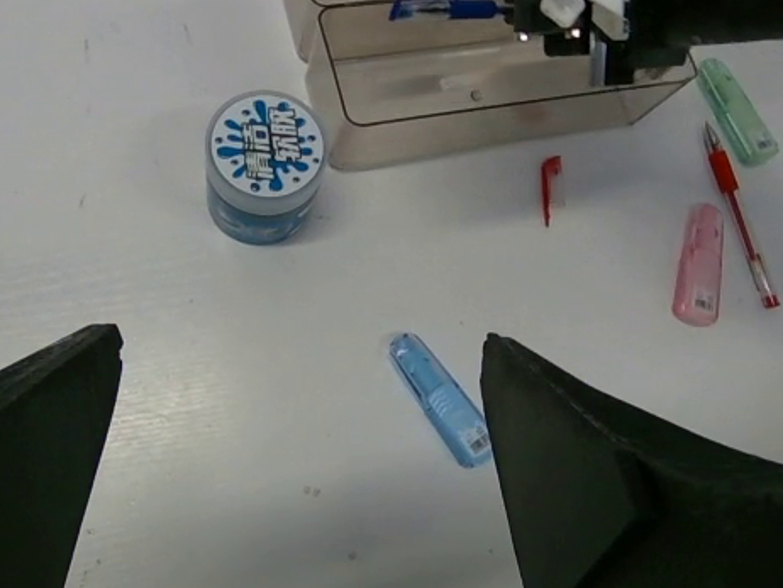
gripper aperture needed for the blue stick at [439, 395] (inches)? Maybe 1 in.
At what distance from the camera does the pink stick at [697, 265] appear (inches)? 17 in, roughly.
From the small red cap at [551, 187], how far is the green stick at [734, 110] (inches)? Approximately 6 in.
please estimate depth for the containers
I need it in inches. About 15 in.
